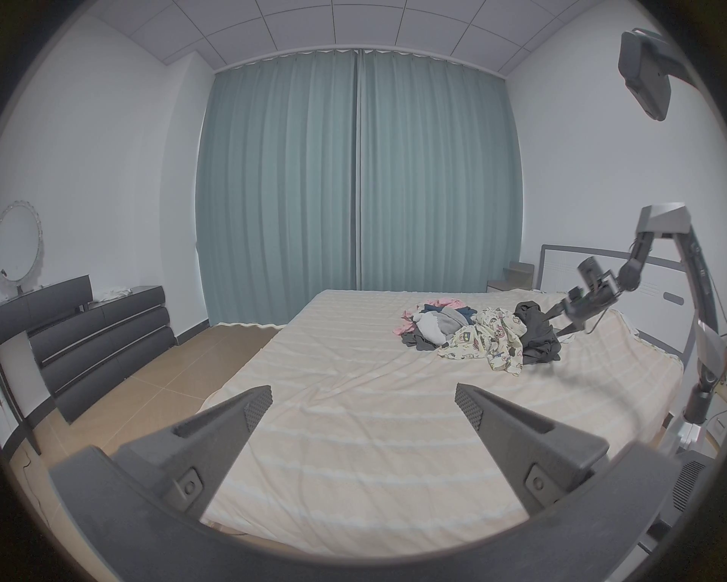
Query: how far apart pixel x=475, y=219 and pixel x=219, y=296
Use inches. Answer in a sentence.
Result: A string stretched from pixel x=475, y=219 to pixel x=219, y=296 would measure 104.7 in.
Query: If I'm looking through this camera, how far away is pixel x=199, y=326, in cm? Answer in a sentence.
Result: The estimated depth of pixel x=199, y=326 from the camera is 163.1 cm.
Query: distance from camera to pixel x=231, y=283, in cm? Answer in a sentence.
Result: Relative to the camera, pixel x=231, y=283 sits at a depth of 173.3 cm.
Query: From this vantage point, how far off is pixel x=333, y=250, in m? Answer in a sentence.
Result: The distance from the camera to pixel x=333, y=250 is 1.693 m.
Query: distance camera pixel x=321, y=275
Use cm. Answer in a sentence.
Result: Pixel x=321, y=275 has a depth from the camera of 175.4 cm.
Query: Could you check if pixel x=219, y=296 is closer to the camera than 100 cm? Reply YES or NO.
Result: NO
